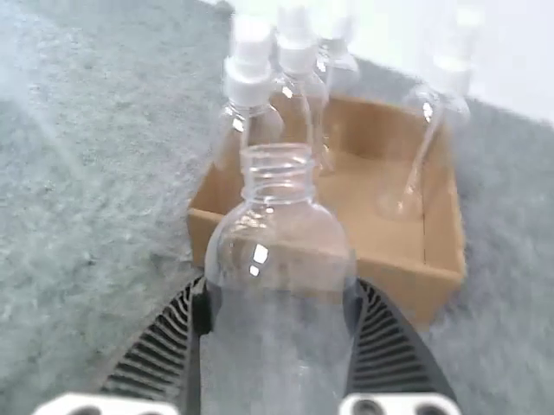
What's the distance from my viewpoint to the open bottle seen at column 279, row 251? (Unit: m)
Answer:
0.112 m
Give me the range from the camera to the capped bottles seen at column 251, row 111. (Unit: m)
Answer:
0.202 m
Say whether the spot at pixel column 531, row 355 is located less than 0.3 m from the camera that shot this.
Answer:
yes
